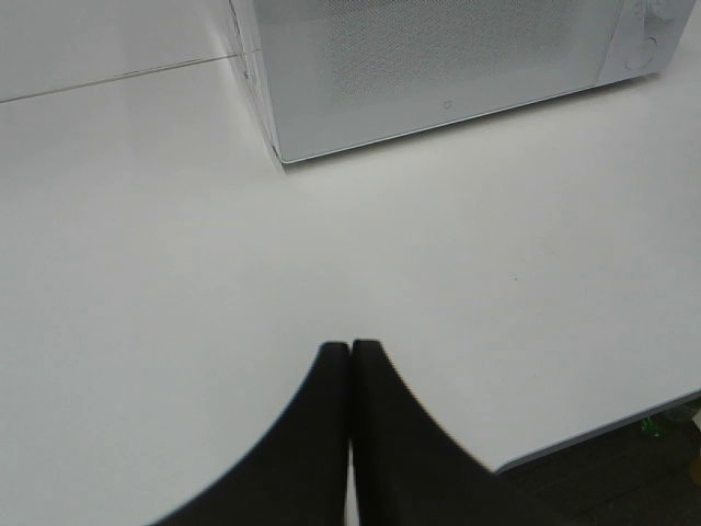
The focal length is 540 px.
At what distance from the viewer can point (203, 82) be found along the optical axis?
660 mm

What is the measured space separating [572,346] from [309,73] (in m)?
0.297

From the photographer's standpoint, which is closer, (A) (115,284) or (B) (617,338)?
(B) (617,338)

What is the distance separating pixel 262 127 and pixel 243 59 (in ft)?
0.234

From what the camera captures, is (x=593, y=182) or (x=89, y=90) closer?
(x=593, y=182)

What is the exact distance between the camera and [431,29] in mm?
468

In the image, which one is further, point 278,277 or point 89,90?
point 89,90

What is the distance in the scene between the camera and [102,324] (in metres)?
0.432

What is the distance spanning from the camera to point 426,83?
1.671ft

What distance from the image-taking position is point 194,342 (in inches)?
16.40

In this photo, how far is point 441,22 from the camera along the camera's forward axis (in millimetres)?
466

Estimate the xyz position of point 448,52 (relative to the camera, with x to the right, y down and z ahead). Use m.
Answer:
(0.090, -0.169, 0.491)

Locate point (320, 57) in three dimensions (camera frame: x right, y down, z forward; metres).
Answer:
(-0.023, -0.149, 0.445)

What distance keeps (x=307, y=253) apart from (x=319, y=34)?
0.591 feet

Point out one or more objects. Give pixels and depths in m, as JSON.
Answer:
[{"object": "microwave", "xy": [438, 67], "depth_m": 0.500}]

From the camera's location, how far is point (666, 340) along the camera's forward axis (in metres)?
0.399

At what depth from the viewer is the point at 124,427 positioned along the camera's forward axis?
1.225 ft

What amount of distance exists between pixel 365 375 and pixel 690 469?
1.216 metres
